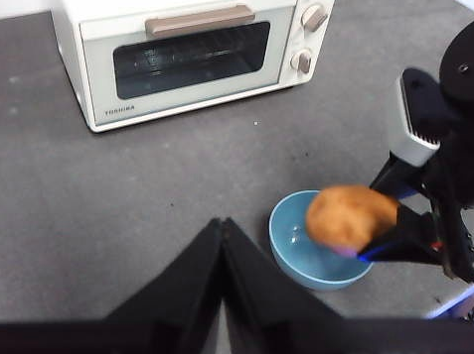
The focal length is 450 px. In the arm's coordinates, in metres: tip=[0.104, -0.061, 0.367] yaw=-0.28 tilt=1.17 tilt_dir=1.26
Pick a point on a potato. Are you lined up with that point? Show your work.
Potato: at (350, 214)
Spot straight below the gripper: below the image
Offset right in the image ≈ 0.137 m
Offset up in the image ≈ 0.187 m
Image right, in the arm's axes = (cos(yaw), sin(yaw)) = (cos(-0.28), sin(-0.28)) = (0.961, -0.276)
Image up, in the arm's axes = (-sin(yaw), cos(yaw)) = (0.276, 0.961)
Move = offset right × image right + offset up × image up = 0.137 × (0.961, -0.276) + 0.187 × (0.276, 0.961) = (0.183, 0.142) m
New position = tip + move = (0.104, -0.061) + (0.183, 0.142) = (0.287, 0.081) m
Length of the move = √(0.183² + 0.142²) = 0.232 m
Lined up (within 0.02 m)? 0.232 ≥ 0.02, so no
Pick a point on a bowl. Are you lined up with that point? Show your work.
Bowl: at (305, 252)
Spot straight below the gripper: below the image
Offset right in the image ≈ 0.127 m
Offset up in the image ≈ 0.226 m
Image right, in the arm's axes = (cos(yaw), sin(yaw)) = (cos(-0.28), sin(-0.28)) = (0.961, -0.276)
Image up, in the arm's axes = (-sin(yaw), cos(yaw)) = (0.276, 0.961)
Move = offset right × image right + offset up × image up = 0.127 × (0.961, -0.276) + 0.226 × (0.276, 0.961) = (0.184, 0.182) m
New position = tip + move = (0.104, -0.061) + (0.184, 0.182) = (0.288, 0.121) m
Length of the move = √(0.184² + 0.182²) = 0.259 m
Lined up (within 0.02 m)? 0.259 ≥ 0.02, so no
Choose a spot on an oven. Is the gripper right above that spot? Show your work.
Oven: at (183, 23)
Spot straight below the gripper: below the image
Offset right in the image ≈ -0.033 m
Offset up in the image ≈ 0.407 m
Image right, in the arm's axes = (cos(yaw), sin(yaw)) = (cos(-0.28), sin(-0.28)) = (0.961, -0.276)
Image up, in the arm's axes = (-sin(yaw), cos(yaw)) = (0.276, 0.961)
Move = offset right × image right + offset up × image up = -0.033 × (0.961, -0.276) + 0.407 × (0.276, 0.961) = (0.081, 0.400) m
New position = tip + move = (0.104, -0.061) + (0.081, 0.400) = (0.185, 0.339) m
Length of the move = √(0.081² + 0.400²) = 0.408 m
Lined up (within 0.02 m)? 0.408 ≥ 0.02, so no
